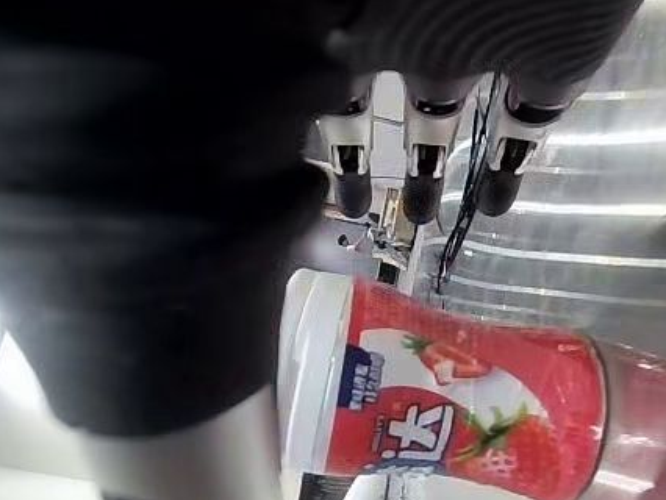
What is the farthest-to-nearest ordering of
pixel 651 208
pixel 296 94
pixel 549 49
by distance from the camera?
pixel 651 208 > pixel 549 49 > pixel 296 94

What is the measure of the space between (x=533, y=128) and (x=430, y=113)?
0.027m

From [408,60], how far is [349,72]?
2.3 centimetres

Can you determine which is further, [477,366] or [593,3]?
[477,366]

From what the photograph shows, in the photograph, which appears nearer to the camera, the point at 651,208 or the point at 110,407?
the point at 110,407

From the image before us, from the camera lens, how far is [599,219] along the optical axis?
0.652 feet

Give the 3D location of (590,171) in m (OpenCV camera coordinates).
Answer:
(0.116, -0.035, 0.214)

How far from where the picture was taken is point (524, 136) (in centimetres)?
12.9

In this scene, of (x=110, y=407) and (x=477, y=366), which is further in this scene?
(x=477, y=366)

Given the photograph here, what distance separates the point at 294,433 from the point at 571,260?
168 millimetres

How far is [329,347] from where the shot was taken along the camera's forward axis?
0.102 metres

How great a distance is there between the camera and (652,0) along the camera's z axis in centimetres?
19.0

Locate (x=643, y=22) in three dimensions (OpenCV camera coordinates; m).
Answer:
(0.124, -0.090, 0.193)

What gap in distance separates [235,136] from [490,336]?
86 mm

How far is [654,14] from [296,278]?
0.591 ft

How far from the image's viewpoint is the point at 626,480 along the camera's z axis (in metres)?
0.119

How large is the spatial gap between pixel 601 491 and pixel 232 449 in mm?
117

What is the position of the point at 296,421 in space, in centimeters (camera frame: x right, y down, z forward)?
(-0.8, 3.7, 10.0)

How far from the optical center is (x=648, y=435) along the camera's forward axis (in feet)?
0.370

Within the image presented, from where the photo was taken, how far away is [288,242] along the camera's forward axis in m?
0.064

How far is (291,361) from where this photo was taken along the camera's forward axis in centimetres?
10.2

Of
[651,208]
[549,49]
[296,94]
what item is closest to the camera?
[296,94]

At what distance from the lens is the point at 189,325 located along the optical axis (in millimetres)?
58
